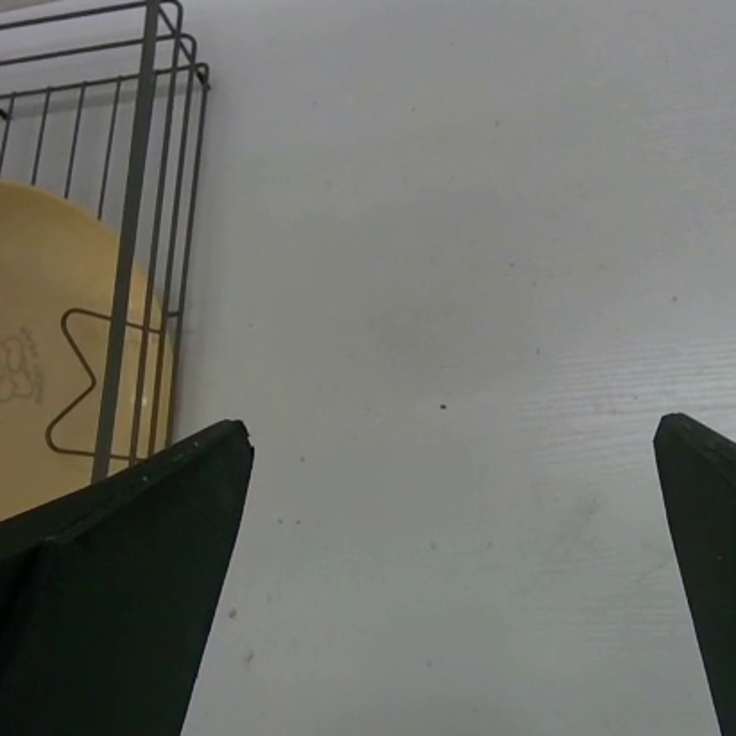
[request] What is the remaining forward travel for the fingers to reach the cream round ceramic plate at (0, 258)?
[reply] 0.196 m from the fingertips.
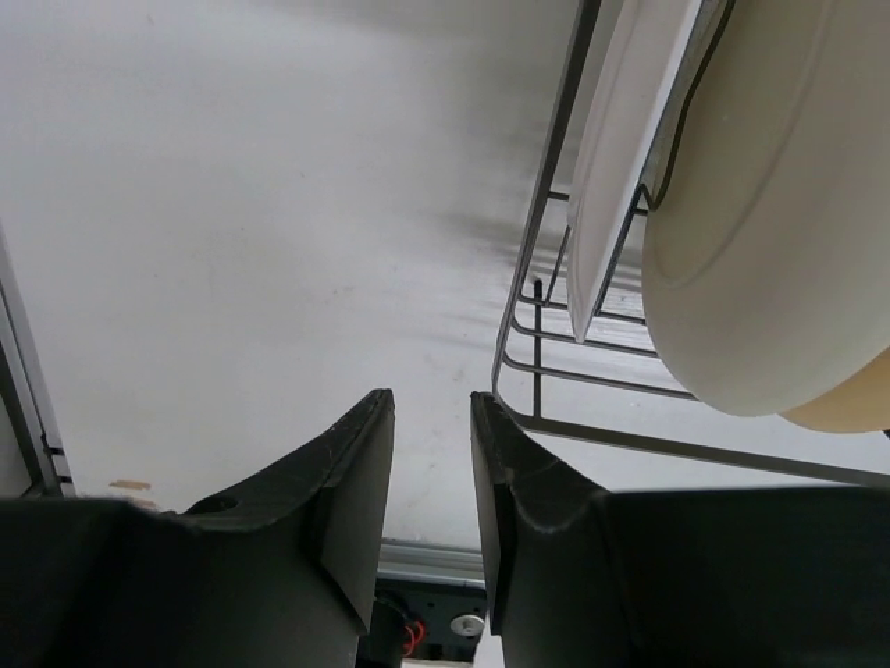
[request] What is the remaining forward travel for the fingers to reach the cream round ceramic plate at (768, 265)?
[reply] 0.023 m from the fingertips.
